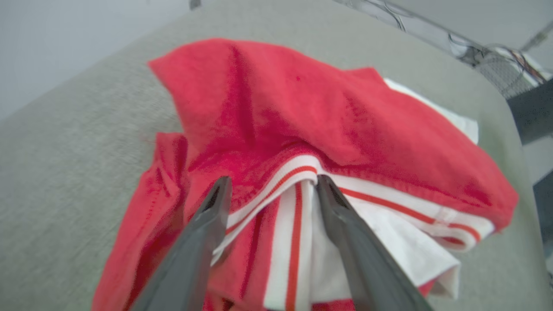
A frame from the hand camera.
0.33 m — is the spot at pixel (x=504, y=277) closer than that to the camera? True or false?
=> true
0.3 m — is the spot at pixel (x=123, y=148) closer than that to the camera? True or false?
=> true
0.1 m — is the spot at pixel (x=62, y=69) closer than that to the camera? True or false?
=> false
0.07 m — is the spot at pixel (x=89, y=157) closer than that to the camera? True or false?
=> false
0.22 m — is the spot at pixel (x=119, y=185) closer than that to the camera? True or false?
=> true
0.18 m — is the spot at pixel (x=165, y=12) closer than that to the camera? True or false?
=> false
